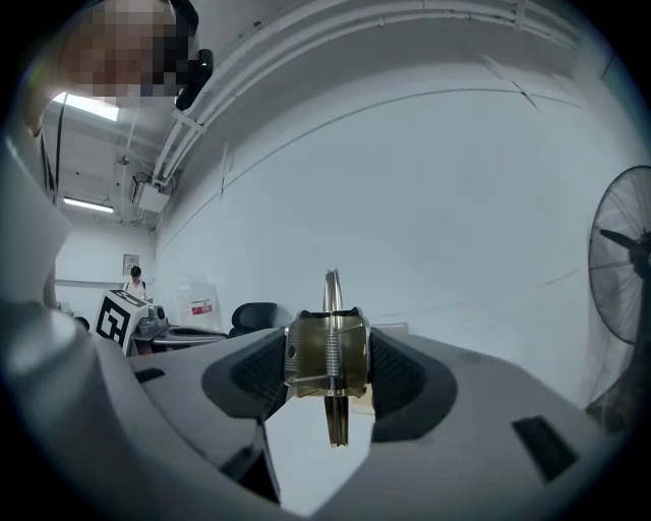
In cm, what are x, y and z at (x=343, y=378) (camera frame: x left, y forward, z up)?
(-1.0, 8.0, -7.5)

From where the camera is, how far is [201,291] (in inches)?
40.22

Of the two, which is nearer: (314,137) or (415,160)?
(415,160)

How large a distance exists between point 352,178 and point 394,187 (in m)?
0.206

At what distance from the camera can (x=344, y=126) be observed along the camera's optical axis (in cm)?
74.1

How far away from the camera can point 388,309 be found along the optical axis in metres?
0.577

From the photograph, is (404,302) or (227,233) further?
(227,233)

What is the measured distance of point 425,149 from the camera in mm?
549

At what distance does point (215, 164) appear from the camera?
56.59 inches

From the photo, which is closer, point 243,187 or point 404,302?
point 404,302

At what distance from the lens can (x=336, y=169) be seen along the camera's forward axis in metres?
0.737

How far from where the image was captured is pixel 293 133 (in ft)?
2.995

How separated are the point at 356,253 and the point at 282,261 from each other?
0.412m

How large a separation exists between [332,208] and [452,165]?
1.934ft

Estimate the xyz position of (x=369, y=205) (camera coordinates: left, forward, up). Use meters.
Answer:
(-0.191, 0.648, 0.229)

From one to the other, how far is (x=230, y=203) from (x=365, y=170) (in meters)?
1.102

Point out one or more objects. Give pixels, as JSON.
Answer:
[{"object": "clip", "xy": [310, 357]}]

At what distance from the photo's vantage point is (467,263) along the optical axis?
46.1cm
